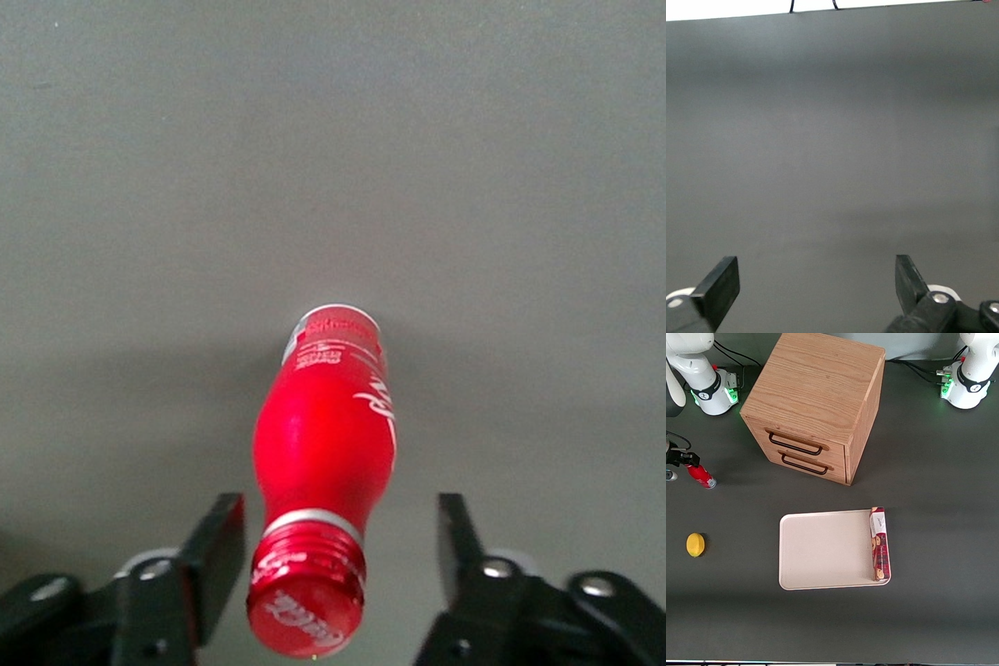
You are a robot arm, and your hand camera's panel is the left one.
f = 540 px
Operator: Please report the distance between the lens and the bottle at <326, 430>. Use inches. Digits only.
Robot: 6.1
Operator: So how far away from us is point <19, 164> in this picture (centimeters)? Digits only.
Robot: 27.0
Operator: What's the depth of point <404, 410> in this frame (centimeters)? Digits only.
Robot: 30.0
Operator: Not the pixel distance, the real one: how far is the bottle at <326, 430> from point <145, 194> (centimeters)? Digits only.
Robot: 17.7
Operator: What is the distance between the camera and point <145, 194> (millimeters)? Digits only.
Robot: 272
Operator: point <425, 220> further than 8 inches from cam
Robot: yep
